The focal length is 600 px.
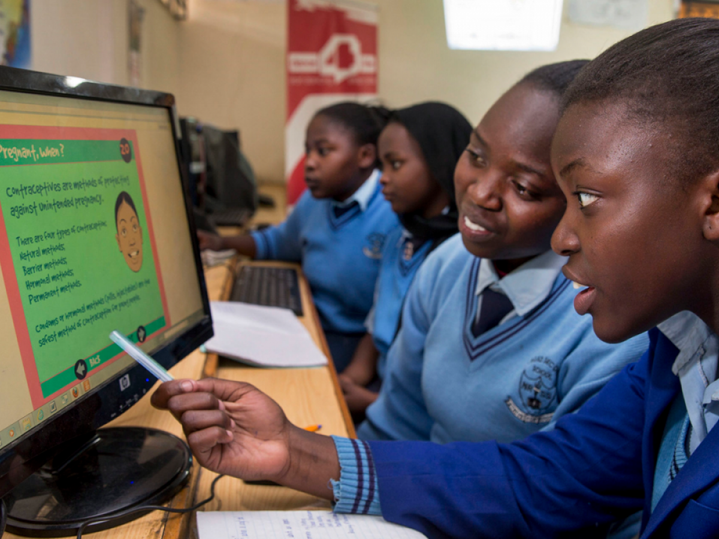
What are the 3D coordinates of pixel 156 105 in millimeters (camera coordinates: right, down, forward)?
(-248, -201, 751)

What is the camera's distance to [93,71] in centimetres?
211

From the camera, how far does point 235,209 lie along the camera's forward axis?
2857 millimetres

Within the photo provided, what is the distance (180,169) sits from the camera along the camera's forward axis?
80 centimetres

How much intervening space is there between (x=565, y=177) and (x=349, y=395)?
38.8 inches

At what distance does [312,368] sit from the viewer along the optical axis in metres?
1.14

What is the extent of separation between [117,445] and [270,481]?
19 cm

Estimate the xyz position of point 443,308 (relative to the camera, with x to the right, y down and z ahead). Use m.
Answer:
(0.15, 0.07, 1.03)

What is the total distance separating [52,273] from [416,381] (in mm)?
703

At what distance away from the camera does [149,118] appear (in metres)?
0.74

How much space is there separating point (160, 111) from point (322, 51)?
284 centimetres

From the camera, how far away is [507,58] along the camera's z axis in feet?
11.8

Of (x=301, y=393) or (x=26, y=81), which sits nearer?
(x=26, y=81)

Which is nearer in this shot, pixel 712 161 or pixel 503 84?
pixel 712 161

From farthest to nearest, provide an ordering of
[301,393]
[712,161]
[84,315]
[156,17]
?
[156,17] > [301,393] > [84,315] > [712,161]

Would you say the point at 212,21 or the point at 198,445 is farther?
the point at 212,21

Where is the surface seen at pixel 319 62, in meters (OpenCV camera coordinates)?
(-0.22, -1.18, 3.43)

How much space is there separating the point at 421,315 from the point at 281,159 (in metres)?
3.22

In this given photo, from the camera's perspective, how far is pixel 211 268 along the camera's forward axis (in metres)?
1.80

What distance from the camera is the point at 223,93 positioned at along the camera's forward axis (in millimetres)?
3991

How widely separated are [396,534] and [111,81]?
2.09 metres

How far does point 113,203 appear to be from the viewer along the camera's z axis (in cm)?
67

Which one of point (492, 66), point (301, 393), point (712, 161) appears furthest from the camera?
point (492, 66)
